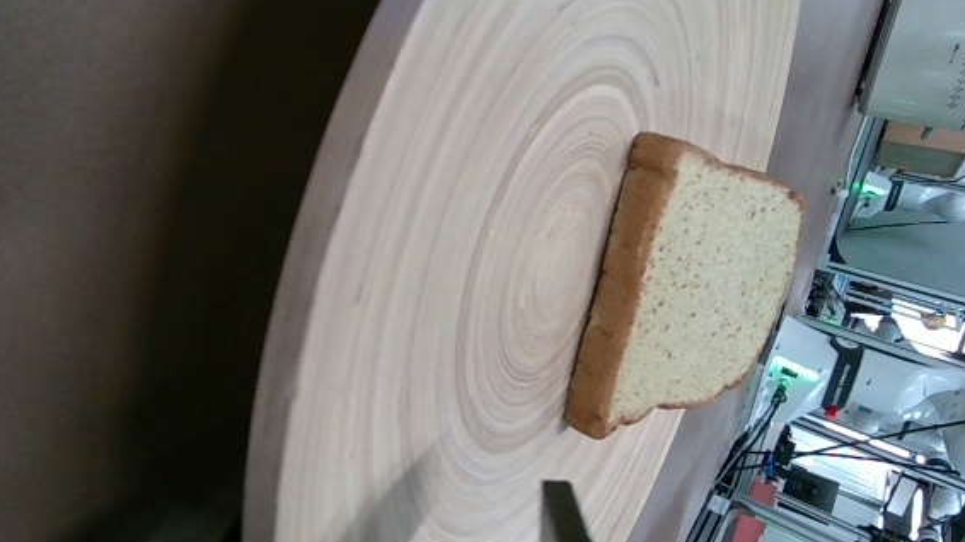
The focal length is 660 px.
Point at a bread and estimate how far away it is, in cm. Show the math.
Position in the image: (693, 290)
Opposite edges: (660, 408), (724, 162)
Span in pixels = √((724 − 660)² + (408 − 162)²) = 254 px
Physical span ≈ 10.4 cm
Distance from the camera = focal length × physical span / span in pixels = 660 × 10.4 / 254 = 27.0 cm
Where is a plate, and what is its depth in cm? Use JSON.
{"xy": [471, 184], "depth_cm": 14.9}
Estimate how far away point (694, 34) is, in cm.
23.5
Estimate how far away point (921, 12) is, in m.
1.073
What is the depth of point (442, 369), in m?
0.167
